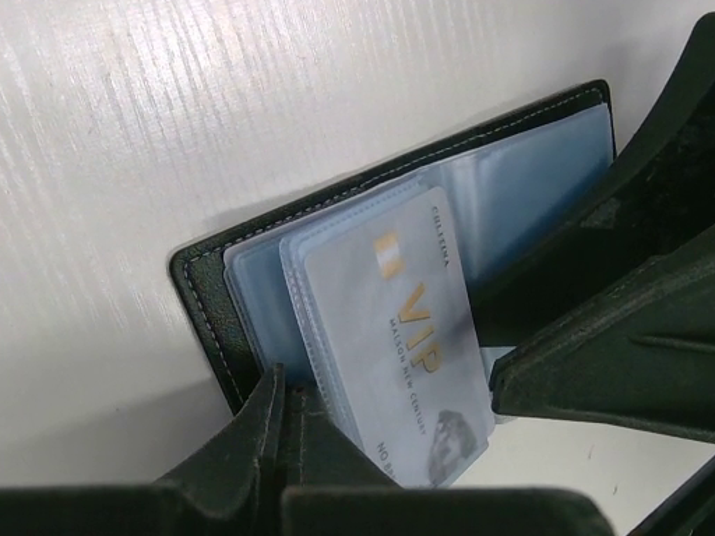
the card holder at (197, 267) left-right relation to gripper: left
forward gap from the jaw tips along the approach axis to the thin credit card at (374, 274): 23 millimetres
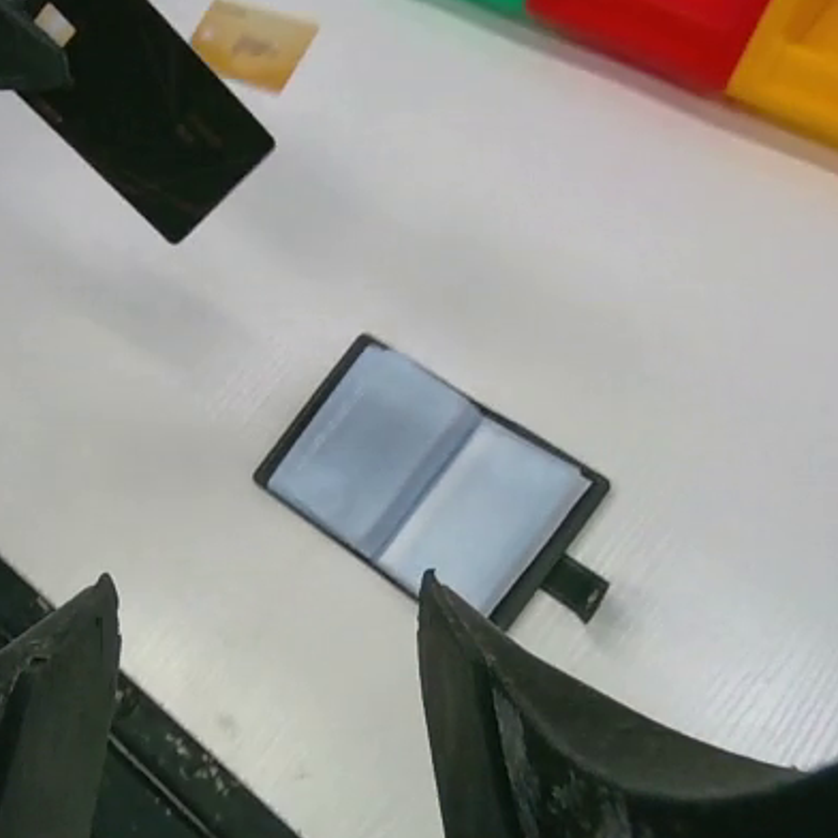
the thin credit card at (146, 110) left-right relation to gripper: left
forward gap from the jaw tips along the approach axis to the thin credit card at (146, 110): 191 millimetres
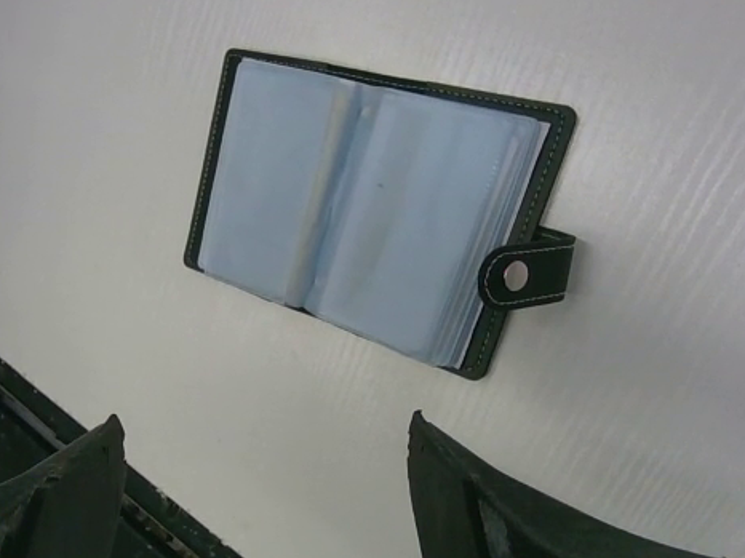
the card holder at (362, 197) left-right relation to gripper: right
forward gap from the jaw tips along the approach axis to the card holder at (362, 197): 130 millimetres
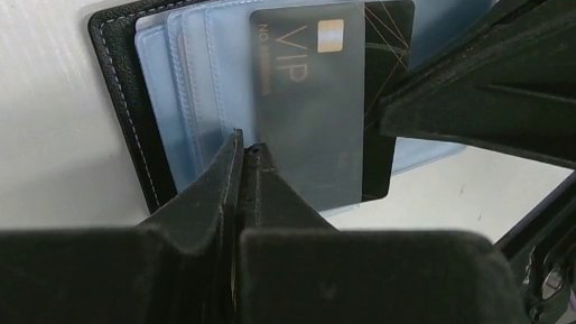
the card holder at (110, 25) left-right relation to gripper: left
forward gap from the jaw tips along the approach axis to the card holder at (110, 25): 18 millimetres
